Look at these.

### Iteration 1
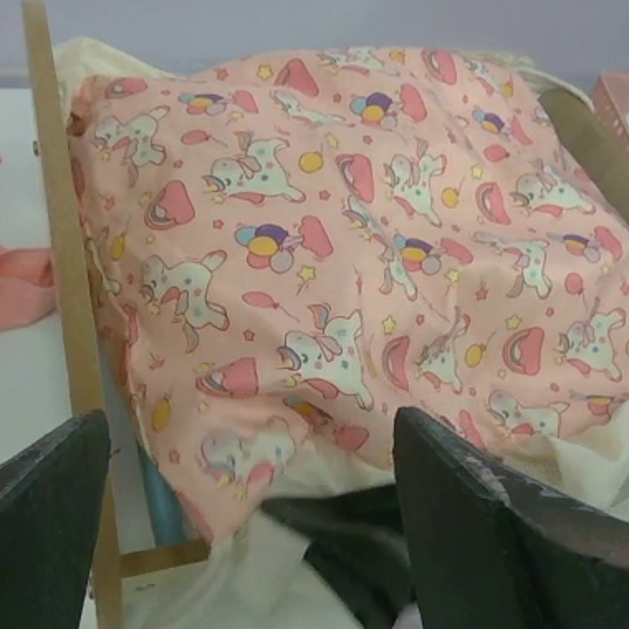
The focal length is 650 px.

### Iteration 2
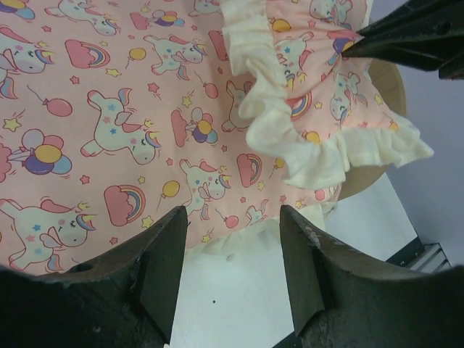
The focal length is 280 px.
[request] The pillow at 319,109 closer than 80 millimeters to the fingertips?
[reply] No.
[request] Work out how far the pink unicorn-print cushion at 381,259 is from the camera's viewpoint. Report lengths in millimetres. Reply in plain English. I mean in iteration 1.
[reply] 356 millimeters from the camera.
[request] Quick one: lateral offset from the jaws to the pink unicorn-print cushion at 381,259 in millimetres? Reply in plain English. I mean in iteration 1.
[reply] 71 millimeters right to line up with the pink unicorn-print cushion at 381,259.
